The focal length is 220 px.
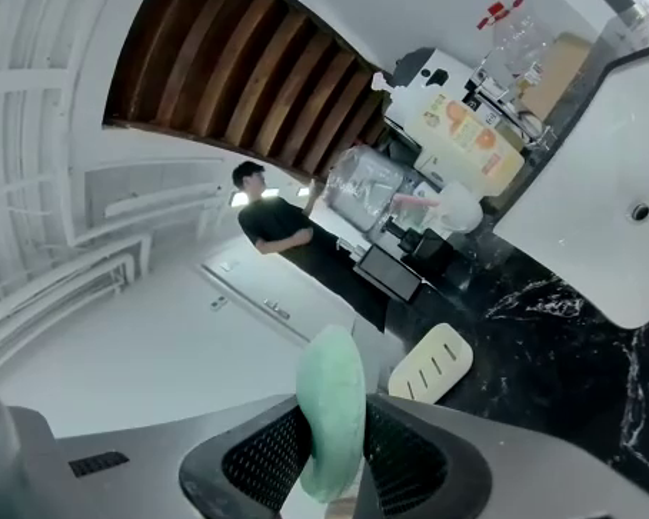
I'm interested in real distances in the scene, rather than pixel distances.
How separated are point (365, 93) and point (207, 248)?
7.851 ft

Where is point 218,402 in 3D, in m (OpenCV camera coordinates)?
(-0.814, 1.037, 1.316)

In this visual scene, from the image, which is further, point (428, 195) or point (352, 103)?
point (352, 103)

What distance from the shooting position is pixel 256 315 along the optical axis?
2.106 metres

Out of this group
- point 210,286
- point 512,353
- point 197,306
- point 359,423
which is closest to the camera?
point 359,423

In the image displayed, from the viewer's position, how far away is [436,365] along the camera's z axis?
184 mm

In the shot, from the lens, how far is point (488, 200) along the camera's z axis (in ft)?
1.120

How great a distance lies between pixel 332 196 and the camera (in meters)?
1.439

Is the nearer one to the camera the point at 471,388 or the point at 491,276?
the point at 471,388

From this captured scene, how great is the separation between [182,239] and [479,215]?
107.03 inches

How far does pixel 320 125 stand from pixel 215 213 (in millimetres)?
1567

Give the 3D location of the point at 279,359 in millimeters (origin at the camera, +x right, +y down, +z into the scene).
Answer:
(-428, 918, 1851)

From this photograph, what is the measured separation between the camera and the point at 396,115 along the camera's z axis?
1199 millimetres

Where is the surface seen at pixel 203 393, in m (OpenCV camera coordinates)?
(-0.920, 0.970, 1.314)

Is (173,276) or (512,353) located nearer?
(512,353)

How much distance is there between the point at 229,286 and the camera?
2.192 meters

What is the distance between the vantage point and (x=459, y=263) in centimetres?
31.7

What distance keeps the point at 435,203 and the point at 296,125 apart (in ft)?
6.349

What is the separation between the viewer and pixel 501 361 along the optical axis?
0.137 m

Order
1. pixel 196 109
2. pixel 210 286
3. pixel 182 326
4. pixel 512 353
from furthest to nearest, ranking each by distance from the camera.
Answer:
pixel 210 286 > pixel 182 326 > pixel 196 109 > pixel 512 353

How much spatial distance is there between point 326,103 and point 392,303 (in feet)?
6.497

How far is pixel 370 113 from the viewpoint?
6.669ft

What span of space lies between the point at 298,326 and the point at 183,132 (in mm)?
2022
